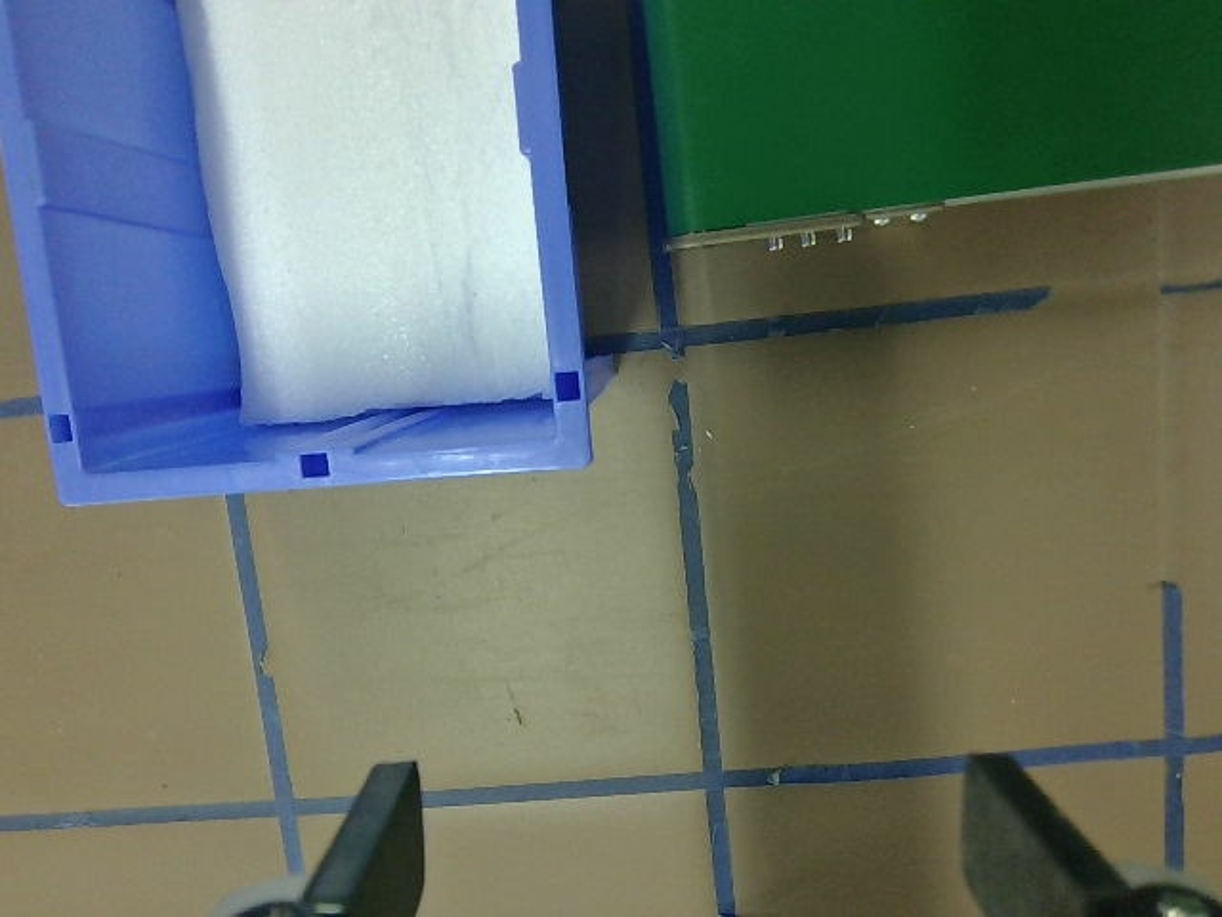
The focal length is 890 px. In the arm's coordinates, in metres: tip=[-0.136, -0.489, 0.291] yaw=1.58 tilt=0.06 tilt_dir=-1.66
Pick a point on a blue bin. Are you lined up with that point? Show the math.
Blue bin: pixel (125, 287)
Where the gripper would land: (677, 510)
Error right in the picture ≈ -0.222 m
Error up in the picture ≈ 0.111 m
Picture right, in the arm's axes = (cos(yaw), sin(yaw)) = (cos(1.58), sin(1.58)) = (-0.009, 1.000)
Picture up, in the arm's axes = (-sin(yaw), cos(yaw)) = (-1.000, -0.009)
Move = error right · picture right + error up · picture up = -0.222 · (-0.009, 1.000) + 0.111 · (-1.000, -0.009) = (-0.109, -0.223) m
Target = tip + move = (-0.136, -0.489) + (-0.109, -0.223) = (-0.245, -0.712) m
Length of the move = √((-0.109)² + (-0.223)²) = 0.248 m
Lined up (within 0.02 m)? 0.248 ≥ 0.02, so no
